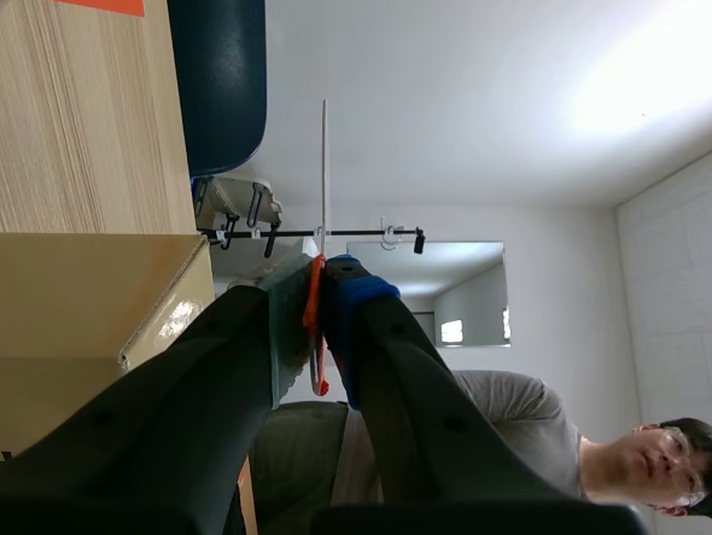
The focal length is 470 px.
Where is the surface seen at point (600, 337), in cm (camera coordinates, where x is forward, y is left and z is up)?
(245.9, -128.7, -36.8)

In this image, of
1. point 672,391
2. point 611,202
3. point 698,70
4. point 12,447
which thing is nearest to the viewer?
point 12,447

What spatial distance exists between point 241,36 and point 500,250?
2.26 meters

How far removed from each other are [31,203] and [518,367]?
98.07 inches

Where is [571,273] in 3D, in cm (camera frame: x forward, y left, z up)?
(251.9, -116.1, -3.2)

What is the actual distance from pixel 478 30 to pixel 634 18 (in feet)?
1.33

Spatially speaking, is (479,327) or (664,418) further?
(479,327)

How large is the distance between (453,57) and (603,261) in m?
1.66

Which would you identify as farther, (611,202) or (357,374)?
(611,202)

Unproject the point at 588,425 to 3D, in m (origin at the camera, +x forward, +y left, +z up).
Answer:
(2.391, -1.186, -0.807)

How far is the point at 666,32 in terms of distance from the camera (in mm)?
1256

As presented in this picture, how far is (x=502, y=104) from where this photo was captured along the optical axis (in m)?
1.61

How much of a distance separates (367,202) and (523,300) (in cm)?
98.1

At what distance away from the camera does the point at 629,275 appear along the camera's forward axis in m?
2.46

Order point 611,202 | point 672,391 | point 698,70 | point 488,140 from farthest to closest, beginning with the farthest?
point 611,202
point 672,391
point 488,140
point 698,70

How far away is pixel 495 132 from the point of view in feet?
5.91

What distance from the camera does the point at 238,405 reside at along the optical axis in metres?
0.09

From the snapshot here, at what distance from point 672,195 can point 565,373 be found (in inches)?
39.86

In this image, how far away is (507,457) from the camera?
0.201ft

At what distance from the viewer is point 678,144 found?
1862mm

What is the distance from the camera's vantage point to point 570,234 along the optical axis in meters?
2.55

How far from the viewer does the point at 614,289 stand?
249.7cm

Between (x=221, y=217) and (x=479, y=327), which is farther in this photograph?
(x=479, y=327)
